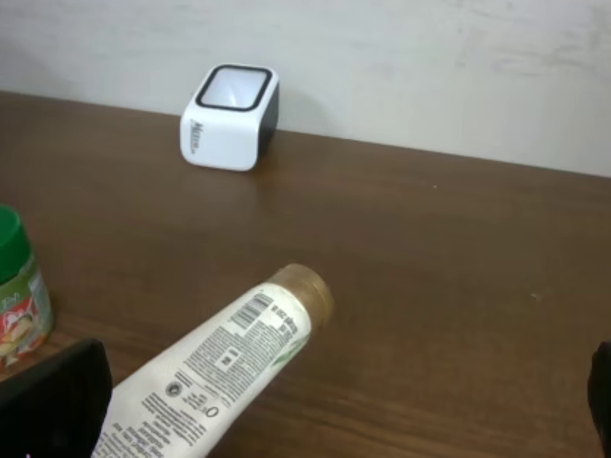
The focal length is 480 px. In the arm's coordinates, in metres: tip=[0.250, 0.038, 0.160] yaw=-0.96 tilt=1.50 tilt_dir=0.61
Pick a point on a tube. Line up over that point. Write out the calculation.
Tube: at (180, 400)
Where the gripper would land: below the image
Offset right in the image ≈ -0.075 m
Offset up in the image ≈ 0.092 m
Image right, in the arm's axes = (cos(yaw), sin(yaw)) = (cos(-0.96), sin(-0.96)) = (0.574, -0.819)
Image up, in the arm's axes = (-sin(yaw), cos(yaw)) = (0.819, 0.574)
Move = offset right × image right + offset up × image up = -0.075 × (0.574, -0.819) + 0.092 × (0.819, 0.574) = (0.032, 0.114) m
Target = tip + move = (0.250, 0.038) + (0.032, 0.114) = (0.282, 0.152) m
Distance to move = √(0.032² + 0.114²) = 0.118 m
Lined up to begin with (within 0.02 m)? 0.118 ≥ 0.02, so no
